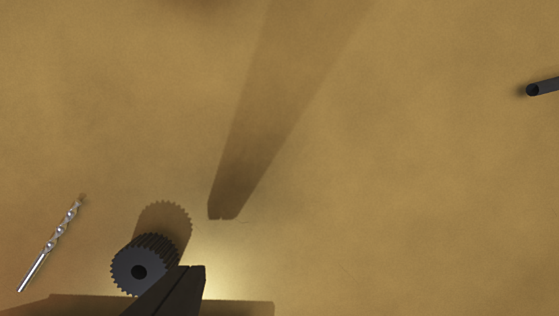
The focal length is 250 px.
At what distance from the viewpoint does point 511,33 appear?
0.105 m

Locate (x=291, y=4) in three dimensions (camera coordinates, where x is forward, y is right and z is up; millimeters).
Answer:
(103, 5, 64)

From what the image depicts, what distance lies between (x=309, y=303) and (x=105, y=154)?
0.123 metres

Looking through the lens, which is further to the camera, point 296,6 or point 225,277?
point 225,277

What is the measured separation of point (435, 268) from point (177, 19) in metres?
0.167

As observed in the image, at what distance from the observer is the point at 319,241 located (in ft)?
0.395

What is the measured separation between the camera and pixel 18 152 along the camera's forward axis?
0.113 m

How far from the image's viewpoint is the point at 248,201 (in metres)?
0.117

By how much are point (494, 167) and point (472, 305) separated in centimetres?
7.2

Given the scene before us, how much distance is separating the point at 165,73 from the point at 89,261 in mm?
100

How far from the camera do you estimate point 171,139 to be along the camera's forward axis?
0.112 m

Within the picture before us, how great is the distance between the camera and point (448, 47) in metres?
0.106

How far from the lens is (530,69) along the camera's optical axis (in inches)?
4.23

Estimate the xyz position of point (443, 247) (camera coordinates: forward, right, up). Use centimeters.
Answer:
(12.1, 8.0, -4.4)

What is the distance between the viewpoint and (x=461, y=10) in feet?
0.340
